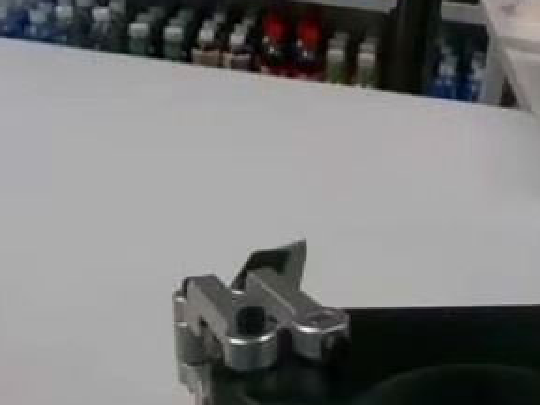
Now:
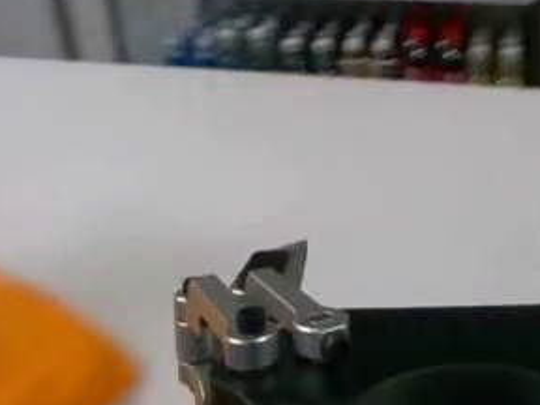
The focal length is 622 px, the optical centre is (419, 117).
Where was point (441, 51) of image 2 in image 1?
[299, 51]
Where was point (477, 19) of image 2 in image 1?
[335, 23]
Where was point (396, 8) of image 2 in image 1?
[255, 3]
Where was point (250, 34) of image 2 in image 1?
[93, 14]
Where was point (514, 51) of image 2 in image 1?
[370, 57]
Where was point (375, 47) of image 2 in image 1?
[231, 41]
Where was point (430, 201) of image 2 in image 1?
[247, 192]
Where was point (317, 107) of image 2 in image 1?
[144, 92]
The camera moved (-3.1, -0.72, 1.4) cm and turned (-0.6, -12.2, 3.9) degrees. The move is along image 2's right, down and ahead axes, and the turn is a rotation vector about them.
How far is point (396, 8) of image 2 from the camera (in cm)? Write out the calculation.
Same point in image 1: (255, 3)
Lens distortion: small
Without the rotation = (255, 3) rotated by (0.6, 12.2, -3.9) degrees = (384, 7)
Shift in x = 384 - 396 = -12 px
Pixels from centre = 384 - 419 = -35 px
Depth = (focal length * move right - pixels from centre * move ahead) / shift = (622 * (-3.1) - (-35) * 1.4) / (-12) = (-1928.2 - (-49)) / (-12) = -1879.2 / (-12) = 156.6 cm
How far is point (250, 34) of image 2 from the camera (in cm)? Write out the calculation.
Same point in image 1: (93, 14)
Lens distortion: small
Without the rotation = (93, 14) rotated by (0.6, 12.2, -3.9) degrees = (241, 32)
Shift in x = 241 - 250 = -9 px, too small to triangulate
Estimated depth ≈ 140.6 cm
